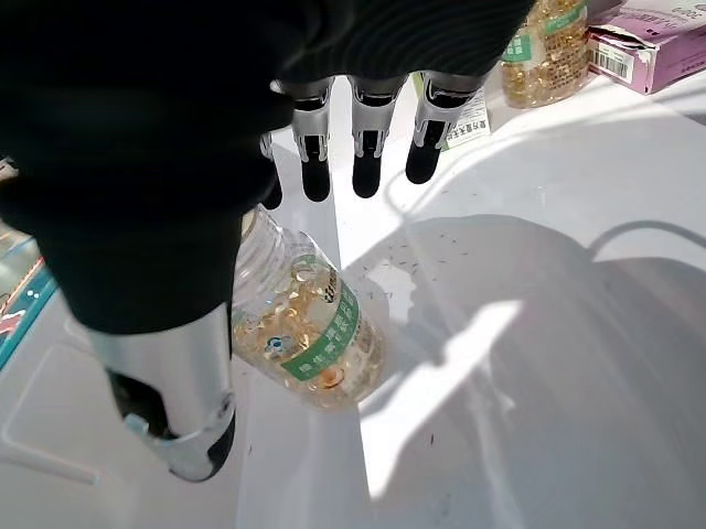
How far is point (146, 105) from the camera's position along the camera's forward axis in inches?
1.77

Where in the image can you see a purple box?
(651, 50)

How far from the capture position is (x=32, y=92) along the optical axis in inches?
1.56

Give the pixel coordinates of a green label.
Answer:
(320,355)

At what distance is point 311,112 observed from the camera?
0.419 feet

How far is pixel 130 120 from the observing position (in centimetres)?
4.5

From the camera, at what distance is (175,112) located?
0.155 feet

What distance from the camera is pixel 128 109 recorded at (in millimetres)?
44

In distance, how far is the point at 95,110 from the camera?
42 millimetres
